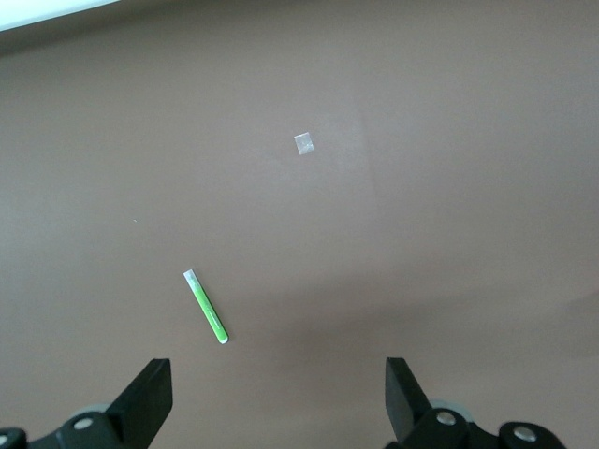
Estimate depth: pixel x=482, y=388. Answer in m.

Pixel x=482, y=388 lies at roughly 0.571 m from the camera.

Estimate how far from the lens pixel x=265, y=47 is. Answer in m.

The distance between the lens and pixel x=265, y=47 is 0.554 m.

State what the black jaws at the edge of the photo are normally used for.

They are used for gripping and picking up objects.

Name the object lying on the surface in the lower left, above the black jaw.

A green pen or marker

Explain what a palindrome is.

A palindrome is a word or phrase that reads the same forwards and backwards.

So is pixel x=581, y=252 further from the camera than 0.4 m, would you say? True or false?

True

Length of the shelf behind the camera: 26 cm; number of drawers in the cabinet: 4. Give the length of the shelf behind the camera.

26 cm

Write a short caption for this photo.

Robot gripper above a sparse tabletop

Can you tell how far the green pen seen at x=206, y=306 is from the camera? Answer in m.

In camera coordinates, the green pen seen at x=206, y=306 has a depth of 0.584 m.

